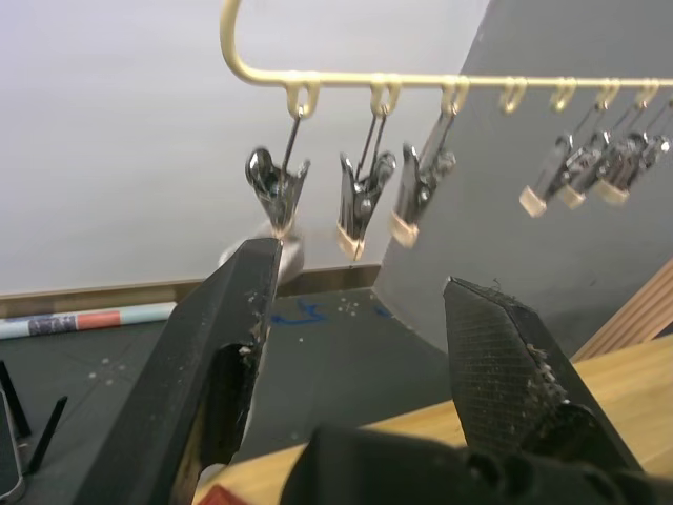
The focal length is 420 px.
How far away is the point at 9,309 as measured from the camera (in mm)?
852

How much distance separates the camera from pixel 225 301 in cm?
6.8

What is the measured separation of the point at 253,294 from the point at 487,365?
0.046 meters

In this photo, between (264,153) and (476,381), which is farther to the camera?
(264,153)

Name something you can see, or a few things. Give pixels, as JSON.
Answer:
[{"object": "metal clips", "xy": [277, 185]}]

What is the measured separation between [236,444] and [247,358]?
0.017m

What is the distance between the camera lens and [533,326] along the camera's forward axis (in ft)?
0.246

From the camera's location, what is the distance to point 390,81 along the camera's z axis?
18.7 centimetres

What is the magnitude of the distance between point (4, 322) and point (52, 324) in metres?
0.087

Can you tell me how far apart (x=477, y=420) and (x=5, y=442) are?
0.913 meters

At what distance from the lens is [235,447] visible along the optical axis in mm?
69

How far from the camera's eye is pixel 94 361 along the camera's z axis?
0.857 metres

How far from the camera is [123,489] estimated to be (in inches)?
1.93

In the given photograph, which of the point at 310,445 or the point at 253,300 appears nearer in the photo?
the point at 310,445

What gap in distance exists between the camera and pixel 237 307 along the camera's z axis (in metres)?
0.067

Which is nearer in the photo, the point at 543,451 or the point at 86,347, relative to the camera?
the point at 543,451

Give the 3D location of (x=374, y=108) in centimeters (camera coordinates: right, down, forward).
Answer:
(1.8, -7.2, 20.5)

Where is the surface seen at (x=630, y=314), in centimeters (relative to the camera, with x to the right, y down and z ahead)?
(46.5, 9.6, 65.1)
